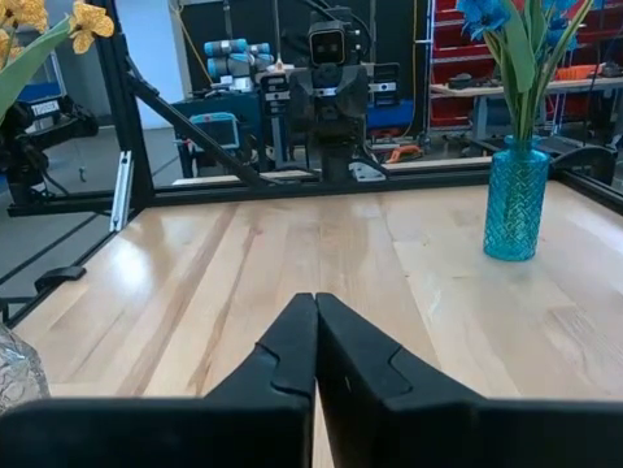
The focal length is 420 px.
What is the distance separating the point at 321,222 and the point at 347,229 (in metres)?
0.047

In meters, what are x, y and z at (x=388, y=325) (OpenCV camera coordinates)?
(0.070, 0.084, 0.393)

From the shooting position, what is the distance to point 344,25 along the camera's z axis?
1.854 ft

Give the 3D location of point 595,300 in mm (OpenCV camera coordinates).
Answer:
(263, 62, 411)

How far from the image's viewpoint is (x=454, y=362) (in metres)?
0.344

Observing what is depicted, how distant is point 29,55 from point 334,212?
50.8 centimetres

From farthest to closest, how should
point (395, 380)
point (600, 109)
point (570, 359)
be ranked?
point (600, 109) → point (570, 359) → point (395, 380)

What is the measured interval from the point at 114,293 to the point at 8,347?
252 millimetres

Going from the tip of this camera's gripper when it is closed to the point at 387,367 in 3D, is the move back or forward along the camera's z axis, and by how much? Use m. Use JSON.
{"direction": "back", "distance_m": 0.041}

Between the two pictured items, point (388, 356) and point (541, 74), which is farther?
point (541, 74)

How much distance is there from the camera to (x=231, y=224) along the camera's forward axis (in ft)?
2.151

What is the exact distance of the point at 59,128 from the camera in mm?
815

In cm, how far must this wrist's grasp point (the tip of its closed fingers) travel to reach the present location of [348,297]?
33.7

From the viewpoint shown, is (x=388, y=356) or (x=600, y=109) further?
(x=600, y=109)

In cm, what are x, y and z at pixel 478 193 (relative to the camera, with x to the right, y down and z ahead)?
(27.1, -6.7, 71.1)

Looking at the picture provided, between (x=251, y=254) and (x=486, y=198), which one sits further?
(x=486, y=198)

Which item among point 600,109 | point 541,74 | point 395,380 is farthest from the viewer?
point 600,109

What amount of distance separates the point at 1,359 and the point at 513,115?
19.51 inches

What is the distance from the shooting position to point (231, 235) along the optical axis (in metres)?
0.616

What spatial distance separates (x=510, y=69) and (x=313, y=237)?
30.2 cm

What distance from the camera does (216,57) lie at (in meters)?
2.620

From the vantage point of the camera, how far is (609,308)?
1.302 feet

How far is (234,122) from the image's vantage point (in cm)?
261.1

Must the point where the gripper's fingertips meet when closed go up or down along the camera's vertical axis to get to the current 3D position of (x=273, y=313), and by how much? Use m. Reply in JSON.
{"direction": "down", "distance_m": 0.061}

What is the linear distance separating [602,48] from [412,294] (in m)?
3.702

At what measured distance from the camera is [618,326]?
0.373 metres

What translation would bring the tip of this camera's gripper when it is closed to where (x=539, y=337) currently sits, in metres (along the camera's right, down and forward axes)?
(0.189, 0.068, 0.256)
